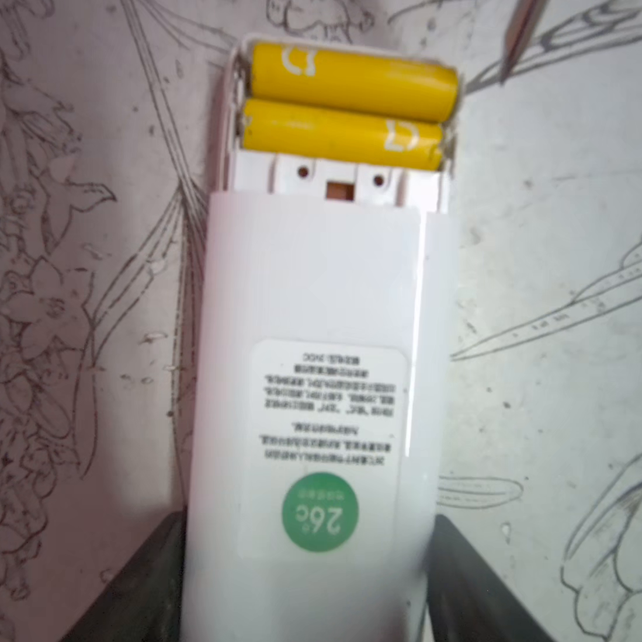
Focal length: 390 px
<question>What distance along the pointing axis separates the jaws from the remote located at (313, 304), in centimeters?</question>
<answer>about 0.9 centimeters</answer>
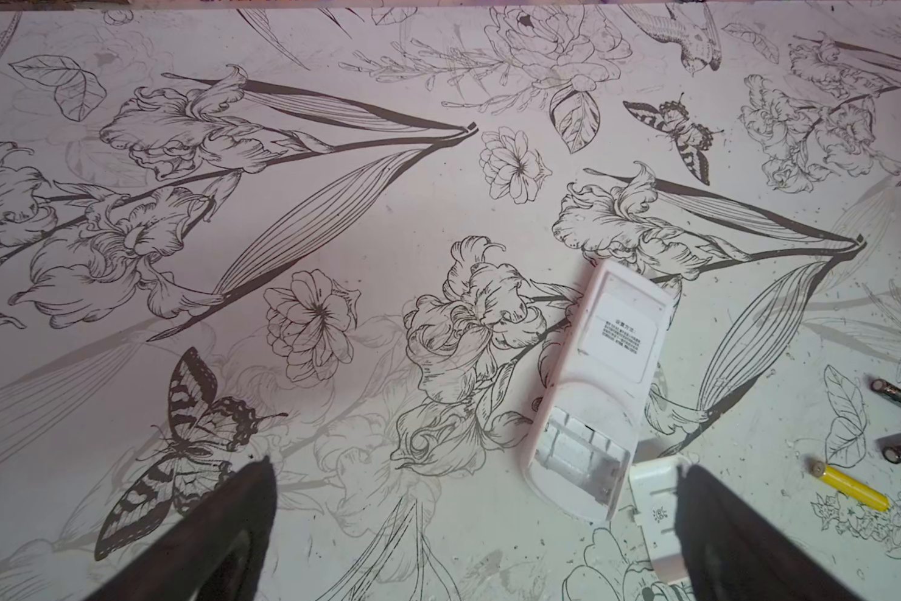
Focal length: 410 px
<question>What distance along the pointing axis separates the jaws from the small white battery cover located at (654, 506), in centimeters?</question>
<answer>about 8.9 centimeters</answer>
